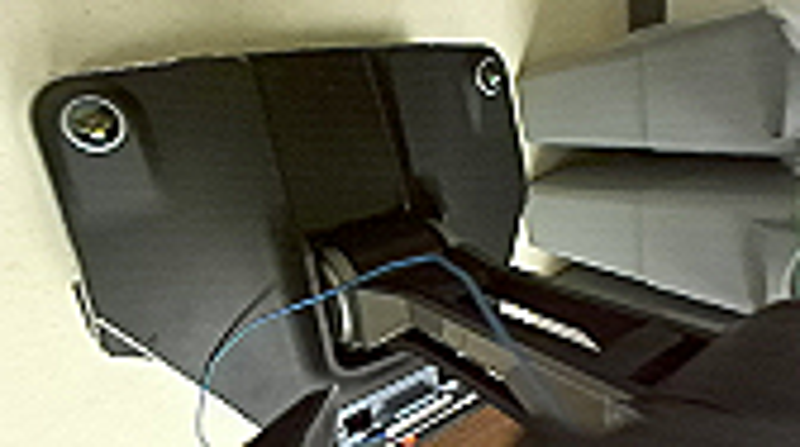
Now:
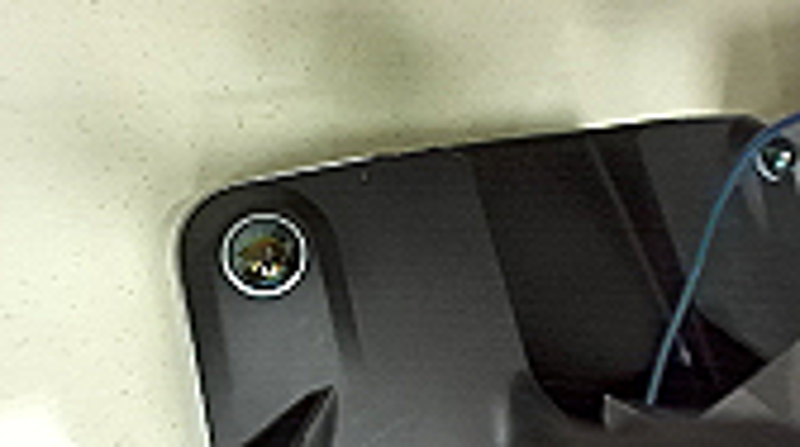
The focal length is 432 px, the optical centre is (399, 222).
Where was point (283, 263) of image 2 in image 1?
[106, 131]
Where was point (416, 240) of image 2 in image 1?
[209, 121]
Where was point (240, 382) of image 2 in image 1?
[84, 202]
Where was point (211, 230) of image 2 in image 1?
[54, 103]
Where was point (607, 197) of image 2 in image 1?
[371, 100]
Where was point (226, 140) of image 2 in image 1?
[73, 27]
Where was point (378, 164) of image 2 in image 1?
[183, 65]
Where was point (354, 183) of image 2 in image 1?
[162, 78]
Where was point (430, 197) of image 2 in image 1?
[220, 92]
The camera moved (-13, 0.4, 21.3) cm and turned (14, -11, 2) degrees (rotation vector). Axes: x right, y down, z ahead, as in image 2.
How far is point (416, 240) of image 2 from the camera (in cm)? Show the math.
Same point in image 1: (209, 121)
Lens distortion: small
With the camera's turn undone = (209, 121) rotated by (-14, 11, -2) degrees = (304, 236)
Parallax in x = 304 - 416 = -112 px
Pixels from centre = 304 - 399 = -95 px
Depth = (focal length · move right - pixels from centre · move ahead) / parallax = (432 · (-13) - (-95) · 21.3) / (-112) = (-5616 - (-2023.5)) / (-112) = -3592.5 / (-112) = 32.1 cm
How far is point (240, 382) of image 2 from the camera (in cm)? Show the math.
Same point in image 1: (84, 202)
Lens distortion: small
With the camera's turn undone = (84, 202) rotated by (-14, 11, -2) degrees = (193, 314)
Parallax in y = 314 - 382 = -68 px
Pixels from centre = 314 - 222 = 92 px
Depth = (focal length · move down - pixels from centre · move ahead) / parallax = (432 · 0.4 - 92 · 21.3) / (-68) = (172.8 - 1959.6) / (-68) = -1786.8 / (-68) = 26.3 cm
